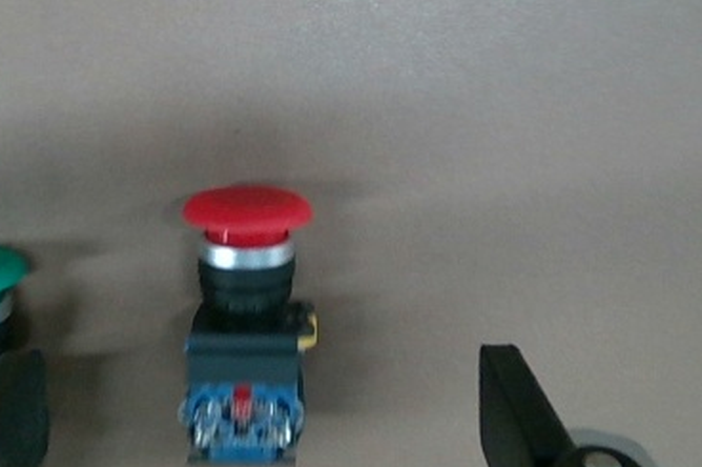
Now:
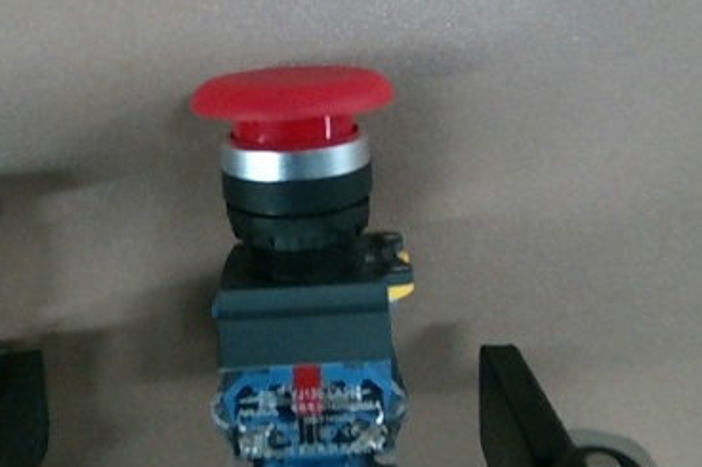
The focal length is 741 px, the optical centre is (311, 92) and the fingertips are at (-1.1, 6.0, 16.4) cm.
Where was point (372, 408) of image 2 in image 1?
[282, 417]
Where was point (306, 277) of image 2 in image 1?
[247, 328]
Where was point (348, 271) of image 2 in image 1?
[274, 326]
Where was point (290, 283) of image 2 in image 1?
[236, 331]
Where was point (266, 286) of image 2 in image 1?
[220, 332]
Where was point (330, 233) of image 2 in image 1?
[265, 302]
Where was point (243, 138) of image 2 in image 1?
[213, 237]
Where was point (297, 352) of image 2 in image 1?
[237, 376]
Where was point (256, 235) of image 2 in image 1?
[216, 301]
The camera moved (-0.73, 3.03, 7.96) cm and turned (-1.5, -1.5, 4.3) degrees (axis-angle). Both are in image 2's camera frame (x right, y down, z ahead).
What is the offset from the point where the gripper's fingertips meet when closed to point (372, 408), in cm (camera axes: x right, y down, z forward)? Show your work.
Same point in image 1: (282, 417)
Lens distortion: small
Corrected for the turn = (282, 417) rotated by (1.5, 1.5, -4.3) degrees = (325, 395)
Shift in x = 325 - 372 = -47 px
Pixels from centre = 325 - 311 = 14 px
Depth = (focal length · move right - pixels from centre · move ahead) / shift = (741 · (-0.73) - 14 · 7.96) / (-47) = (-540.93 - 111.44) / (-47) = -652.37 / (-47) = 13.9 cm
Right of the camera = (x - centre x) · depth / focal length = (372 - 311) · 13.9 / 741 = 1.1 cm
Down from the camera = (y - centre y) · depth / focal length = (408 - 92) · 13.9 / 741 = 5.9 cm
From the fingertips = (right, down, depth) - fingertips = (1.1, 5.9, 13.9) - (-1.1, 6.0, 16.4) = (2.2, -0.1, -2.5) cm
If I closed now, would that point be between the fingertips? maybe
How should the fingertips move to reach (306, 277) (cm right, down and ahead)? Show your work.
Same point in image 1: (247, 328)
Lens distortion: small
Corrected for the turn = (247, 328) rotated by (1.5, 1.5, -4.3) degrees = (284, 310)
Shift in y = 310 - 277 = 33 px
Pixels from centre = 310 - 92 = 218 px
Depth = (focal length · move down - pixels from centre · move ahead) / shift = (741 · 3.03 - 218 · 7.96) / 33 = (2245.23 - 1735.28) / 33 = 509.95 / 33 = 15.5 cm
Right of the camera = (x - centre x) · depth / focal length = (306 - 311) · 15.5 / 741 = -0.1 cm
Down from the camera = (y - centre y) · depth / focal length = (277 - 92) · 15.5 / 741 = 3.9 cm
From the fingertips = (right, down, depth) - fingertips = (-0.1, 3.9, 15.5) - (-1.1, 6.0, 16.4) = (1.0, -2.1, -0.9) cm
If I closed now, would that point be between the fingertips? no
